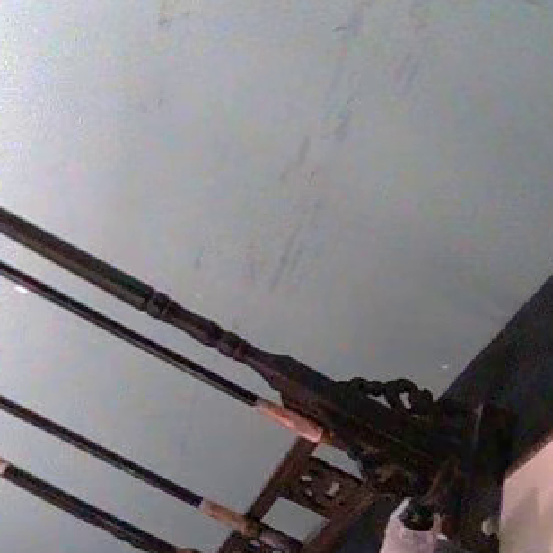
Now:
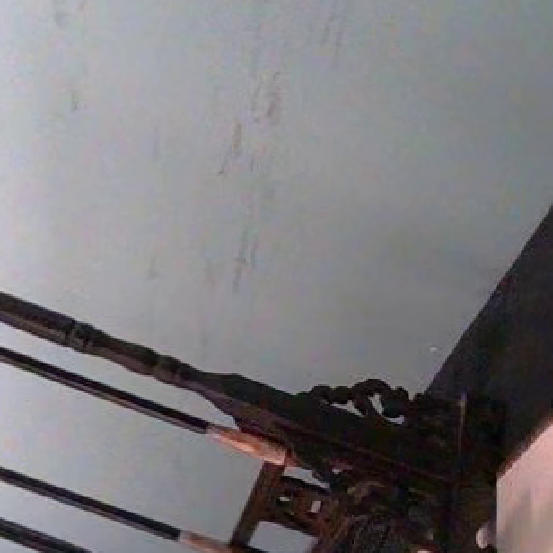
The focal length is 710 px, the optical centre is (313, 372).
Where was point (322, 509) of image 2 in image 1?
[340, 491]
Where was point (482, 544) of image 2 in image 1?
[487, 532]
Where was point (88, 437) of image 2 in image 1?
[101, 412]
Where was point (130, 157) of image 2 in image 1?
[200, 154]
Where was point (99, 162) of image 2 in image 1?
[171, 155]
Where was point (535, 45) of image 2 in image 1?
out of view
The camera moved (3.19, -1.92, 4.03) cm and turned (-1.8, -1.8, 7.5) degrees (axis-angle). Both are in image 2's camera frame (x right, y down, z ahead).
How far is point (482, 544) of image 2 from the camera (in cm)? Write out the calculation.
In image 1: (487, 532)
Lens distortion: small
Without the rotation = (487, 532) rotated by (1.8, 1.8, -7.5) degrees = (528, 485)
Parallax in y = 485 - 544 = -59 px
Pixels from centre = 485 - 372 = 113 px
Depth = (focal length · move down - pixels from centre · move ahead) / parallax = (710 · (-1.92) - 113 · 4.03) / (-59) = (-1363.2 - 455.39) / (-59) = -1818.59 / (-59) = 30.8 cm
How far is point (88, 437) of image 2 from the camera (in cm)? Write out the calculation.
In image 1: (101, 412)
Lens distortion: small
Without the rotation = (101, 412) rotated by (1.8, 1.8, -7.5) degrees = (131, 415)
Parallax in x = 131 - 88 = 43 px
Pixels from centre = 131 - 313 = -182 px
Depth = (focal length · move right - pixels from centre · move ahead) / parallax = (710 · 3.19 - (-182) · 4.03) / 43 = (2264.9 - (-733.46)) / 43 = 2998.36 / 43 = 69.7 cm
